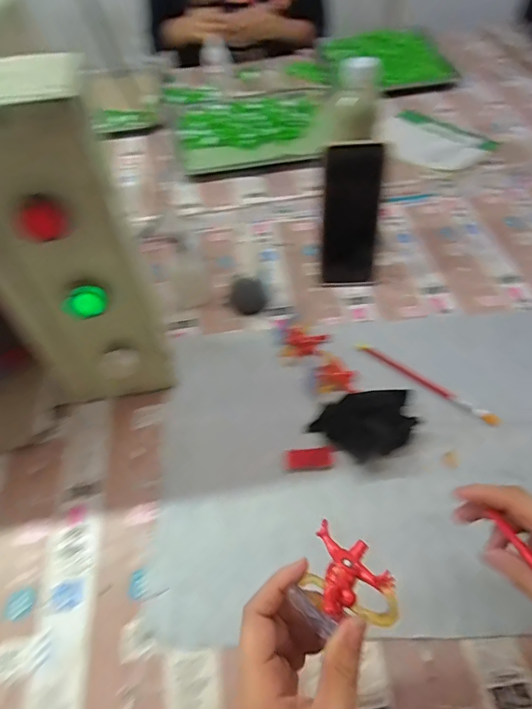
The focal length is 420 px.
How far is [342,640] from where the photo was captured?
8.22 inches

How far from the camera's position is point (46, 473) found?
396 millimetres

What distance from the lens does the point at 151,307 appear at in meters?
0.374

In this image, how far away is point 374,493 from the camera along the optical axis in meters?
0.370

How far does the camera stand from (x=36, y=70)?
26.8 cm

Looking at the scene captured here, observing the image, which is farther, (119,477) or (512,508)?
(119,477)

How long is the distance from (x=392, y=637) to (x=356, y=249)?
0.388 meters

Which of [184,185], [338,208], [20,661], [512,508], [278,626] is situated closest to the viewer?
[278,626]

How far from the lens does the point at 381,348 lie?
1.519 ft

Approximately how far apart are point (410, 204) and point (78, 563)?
23.89 inches

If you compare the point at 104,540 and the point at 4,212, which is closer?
the point at 4,212

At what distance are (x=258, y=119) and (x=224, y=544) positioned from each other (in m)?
0.726

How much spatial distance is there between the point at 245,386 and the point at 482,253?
0.361 meters

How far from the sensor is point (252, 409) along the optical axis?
43.1cm

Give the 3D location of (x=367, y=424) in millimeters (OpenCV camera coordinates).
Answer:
(90, 62, 376)

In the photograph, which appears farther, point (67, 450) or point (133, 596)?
point (67, 450)

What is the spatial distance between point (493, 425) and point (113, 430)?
0.369 m

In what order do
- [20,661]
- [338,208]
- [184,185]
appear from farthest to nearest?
[184,185] > [338,208] > [20,661]

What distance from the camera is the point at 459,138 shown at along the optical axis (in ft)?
2.308

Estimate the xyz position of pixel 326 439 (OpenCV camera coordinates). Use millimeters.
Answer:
(57, 80, 400)

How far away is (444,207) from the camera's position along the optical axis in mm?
617

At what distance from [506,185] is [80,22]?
60.4 centimetres

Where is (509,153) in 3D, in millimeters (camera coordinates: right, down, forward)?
(392, -323, 684)
